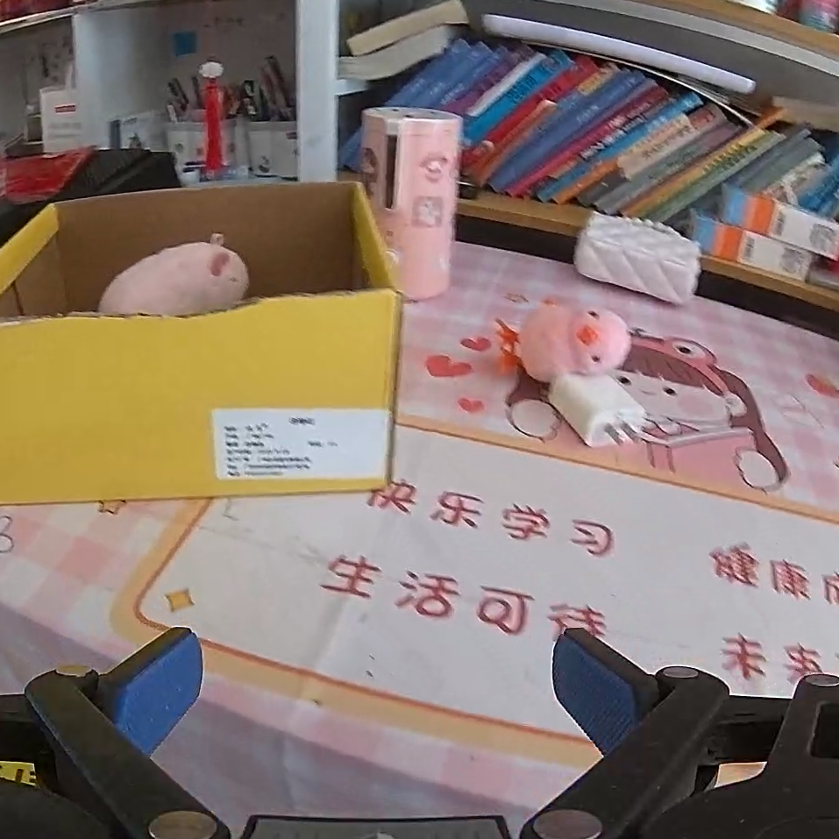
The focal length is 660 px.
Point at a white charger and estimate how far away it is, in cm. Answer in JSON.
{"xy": [600, 413], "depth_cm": 38.5}
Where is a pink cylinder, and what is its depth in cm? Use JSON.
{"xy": [411, 202], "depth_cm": 49.6}
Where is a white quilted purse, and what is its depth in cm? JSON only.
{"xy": [639, 255], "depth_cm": 56.7}
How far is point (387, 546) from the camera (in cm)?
32.6
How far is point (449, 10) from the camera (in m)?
0.60
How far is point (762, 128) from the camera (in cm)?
56.6
